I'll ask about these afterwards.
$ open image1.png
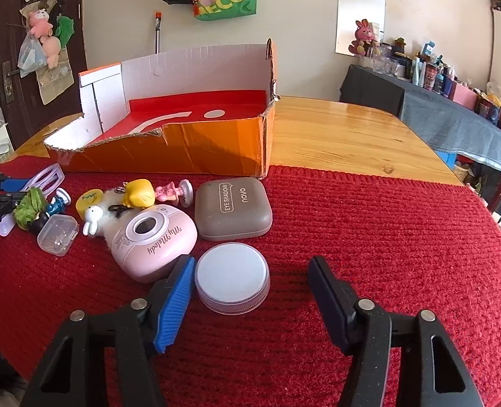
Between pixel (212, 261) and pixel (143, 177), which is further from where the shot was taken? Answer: pixel (143, 177)
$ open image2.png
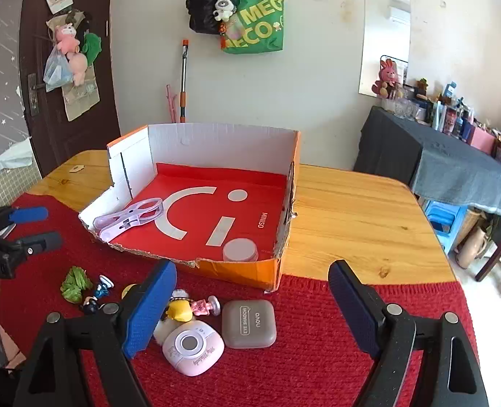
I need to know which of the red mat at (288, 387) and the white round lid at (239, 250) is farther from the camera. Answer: the white round lid
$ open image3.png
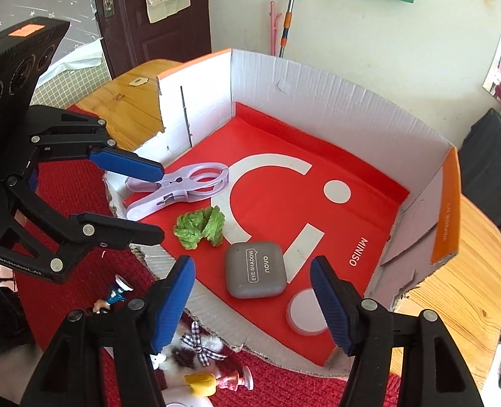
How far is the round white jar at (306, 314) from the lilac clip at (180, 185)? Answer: 6.6 inches
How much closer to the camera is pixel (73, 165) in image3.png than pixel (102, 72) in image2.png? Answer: 35.3 inches
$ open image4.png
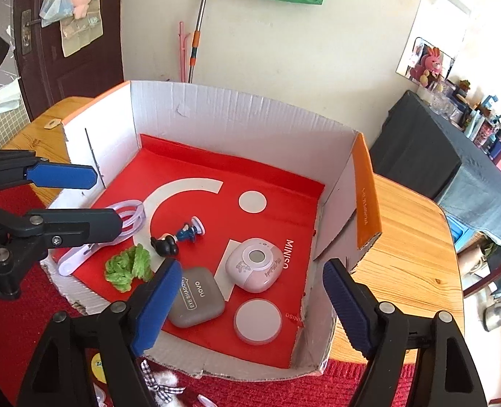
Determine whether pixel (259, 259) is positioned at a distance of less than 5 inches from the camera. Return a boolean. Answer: false
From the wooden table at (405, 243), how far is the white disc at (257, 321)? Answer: 9.6 inches
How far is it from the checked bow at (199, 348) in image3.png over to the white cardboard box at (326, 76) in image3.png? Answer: 11.0 inches
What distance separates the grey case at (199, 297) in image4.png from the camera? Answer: 6.4 inches
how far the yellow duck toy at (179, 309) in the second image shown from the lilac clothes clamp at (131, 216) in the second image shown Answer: 6.8 inches
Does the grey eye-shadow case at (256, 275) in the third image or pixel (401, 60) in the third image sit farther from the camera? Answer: pixel (401, 60) in the third image
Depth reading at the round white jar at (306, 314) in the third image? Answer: 6.1 inches
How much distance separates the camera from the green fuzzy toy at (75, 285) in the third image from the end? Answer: 7.6 inches
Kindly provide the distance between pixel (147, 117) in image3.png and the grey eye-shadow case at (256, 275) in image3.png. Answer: 12.8 inches
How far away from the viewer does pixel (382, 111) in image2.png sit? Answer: 38.1 inches
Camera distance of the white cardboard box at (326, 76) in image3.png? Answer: 7.8 inches
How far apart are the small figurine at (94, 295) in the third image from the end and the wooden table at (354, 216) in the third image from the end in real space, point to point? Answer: 15.2 inches
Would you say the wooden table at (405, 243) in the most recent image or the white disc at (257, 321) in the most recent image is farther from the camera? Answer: the wooden table
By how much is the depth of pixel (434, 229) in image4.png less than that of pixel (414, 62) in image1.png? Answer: 20.2 inches
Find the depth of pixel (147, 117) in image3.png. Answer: 13.4 inches
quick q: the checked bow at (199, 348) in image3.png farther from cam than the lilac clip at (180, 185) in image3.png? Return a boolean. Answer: false
